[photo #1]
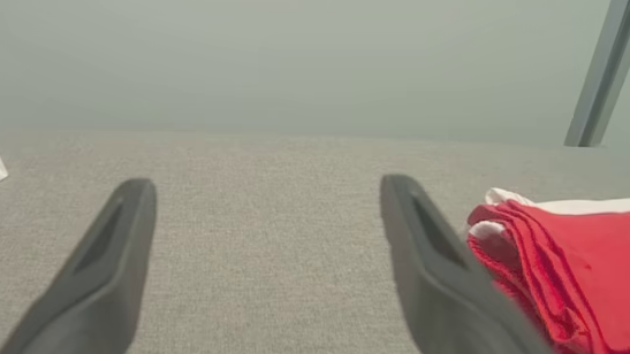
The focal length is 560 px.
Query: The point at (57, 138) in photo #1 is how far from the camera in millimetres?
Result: Close to 462 millimetres.
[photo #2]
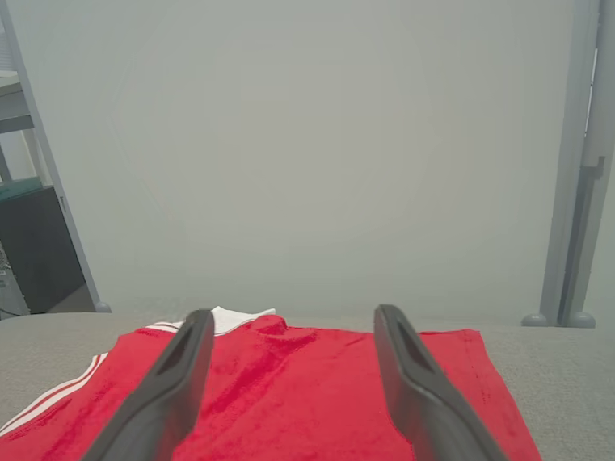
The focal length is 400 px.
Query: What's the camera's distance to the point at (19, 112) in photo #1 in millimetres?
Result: 757 millimetres or so.
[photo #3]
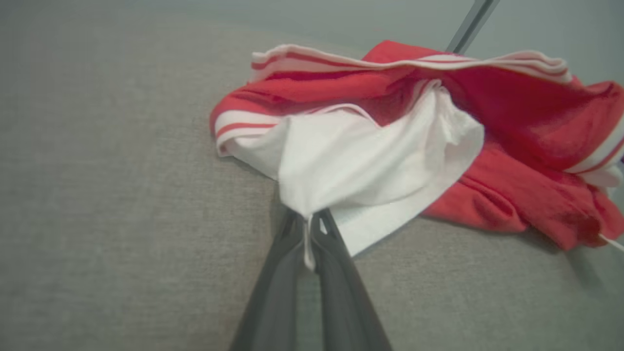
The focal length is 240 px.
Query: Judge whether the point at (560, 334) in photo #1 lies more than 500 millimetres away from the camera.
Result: no
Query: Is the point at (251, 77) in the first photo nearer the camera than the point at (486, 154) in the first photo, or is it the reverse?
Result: The point at (486, 154) in the first photo is nearer the lens.
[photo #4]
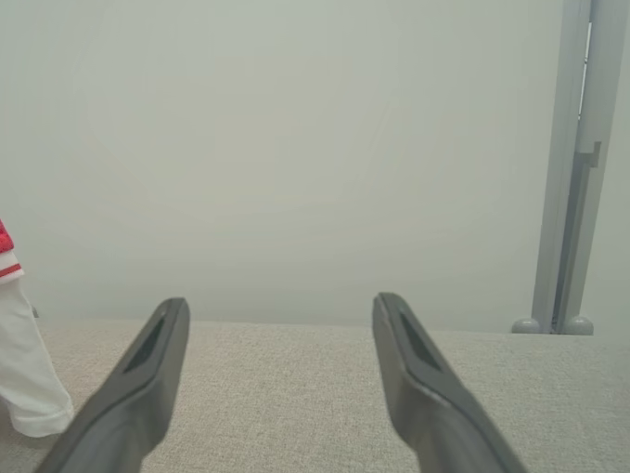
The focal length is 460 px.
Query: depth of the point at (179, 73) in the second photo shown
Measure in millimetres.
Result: The camera is 728 millimetres from the point at (179, 73) in the second photo shown.
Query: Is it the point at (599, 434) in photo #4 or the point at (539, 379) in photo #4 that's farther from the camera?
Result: The point at (539, 379) in photo #4, I'd say.
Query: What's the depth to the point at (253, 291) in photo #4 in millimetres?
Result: The depth is 786 millimetres.
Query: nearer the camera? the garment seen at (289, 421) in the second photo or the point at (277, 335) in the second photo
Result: the garment seen at (289, 421) in the second photo
